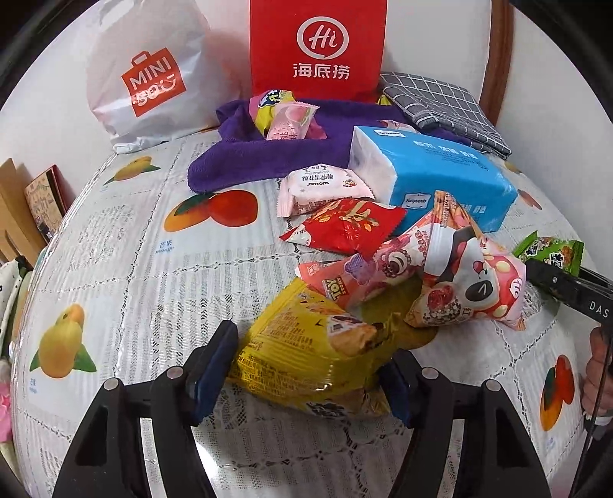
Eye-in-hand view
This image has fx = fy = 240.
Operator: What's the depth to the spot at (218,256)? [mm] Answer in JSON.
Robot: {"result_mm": 150}
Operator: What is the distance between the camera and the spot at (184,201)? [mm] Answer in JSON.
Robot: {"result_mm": 187}
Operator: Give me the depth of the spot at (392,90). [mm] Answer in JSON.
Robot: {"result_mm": 326}
